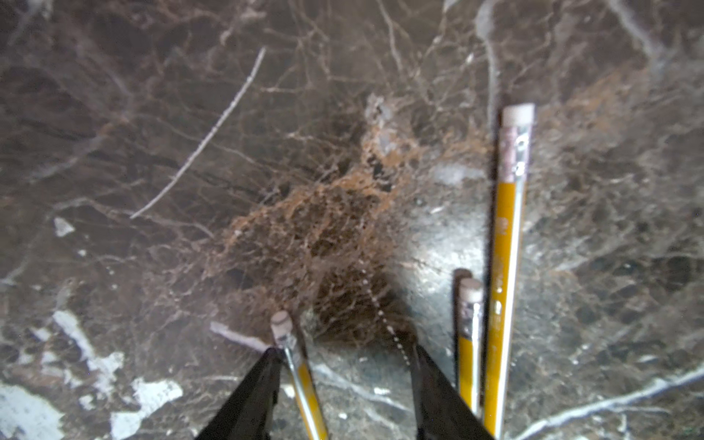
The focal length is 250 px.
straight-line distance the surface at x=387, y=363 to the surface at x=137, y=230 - 10.1 cm.
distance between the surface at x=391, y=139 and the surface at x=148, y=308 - 10.3 cm.
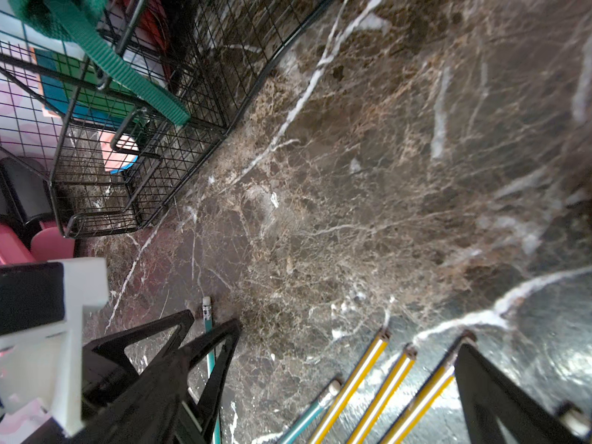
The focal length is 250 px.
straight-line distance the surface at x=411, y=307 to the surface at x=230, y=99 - 20.1 cm.
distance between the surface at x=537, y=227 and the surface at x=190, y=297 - 28.1 cm.
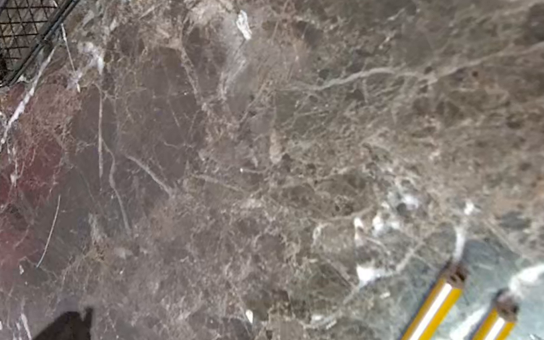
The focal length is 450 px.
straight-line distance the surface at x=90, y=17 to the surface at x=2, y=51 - 10.5 cm.
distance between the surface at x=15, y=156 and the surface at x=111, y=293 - 12.0 cm.
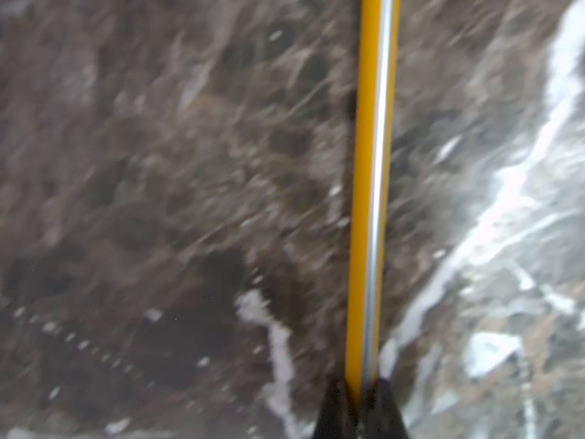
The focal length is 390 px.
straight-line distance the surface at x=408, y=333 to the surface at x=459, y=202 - 3.2 cm.
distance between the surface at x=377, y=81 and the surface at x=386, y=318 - 5.1 cm.
